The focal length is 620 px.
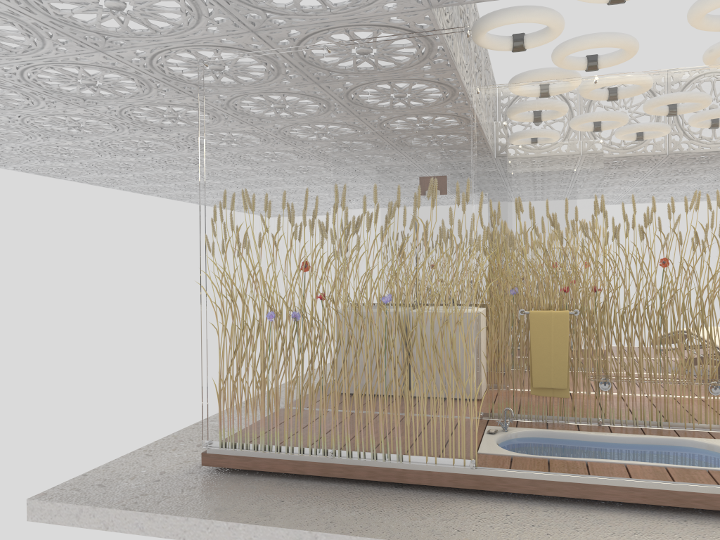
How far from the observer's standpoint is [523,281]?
4.79 metres

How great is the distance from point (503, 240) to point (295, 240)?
175 cm

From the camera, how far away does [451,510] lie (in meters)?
3.48

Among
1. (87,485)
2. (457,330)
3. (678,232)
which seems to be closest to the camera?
(457,330)

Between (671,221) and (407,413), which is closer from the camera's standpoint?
(407,413)

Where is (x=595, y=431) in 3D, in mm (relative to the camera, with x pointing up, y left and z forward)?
(-1163, -1701, 4495)

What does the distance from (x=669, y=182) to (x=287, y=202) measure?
9.03 feet

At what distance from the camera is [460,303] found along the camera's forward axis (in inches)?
145

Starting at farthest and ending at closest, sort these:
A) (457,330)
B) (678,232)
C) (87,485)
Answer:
(678,232)
(87,485)
(457,330)

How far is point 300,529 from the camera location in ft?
10.7

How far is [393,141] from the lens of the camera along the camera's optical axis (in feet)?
12.4

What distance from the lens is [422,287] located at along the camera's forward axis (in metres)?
3.74

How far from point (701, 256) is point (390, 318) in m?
2.37

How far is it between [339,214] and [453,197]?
27.9 inches

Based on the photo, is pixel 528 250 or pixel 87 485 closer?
pixel 87 485

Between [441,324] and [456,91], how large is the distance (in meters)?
1.38

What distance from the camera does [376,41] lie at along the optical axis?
3816 millimetres

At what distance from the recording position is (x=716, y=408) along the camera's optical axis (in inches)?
174

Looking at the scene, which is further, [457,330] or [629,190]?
[629,190]

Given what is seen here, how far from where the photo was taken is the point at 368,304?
3.84 m

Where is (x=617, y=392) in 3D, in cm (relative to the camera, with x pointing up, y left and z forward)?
(-91, -190, 460)

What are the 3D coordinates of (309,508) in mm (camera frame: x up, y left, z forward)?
(-1352, 285, 3532)

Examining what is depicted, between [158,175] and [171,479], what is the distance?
287 inches
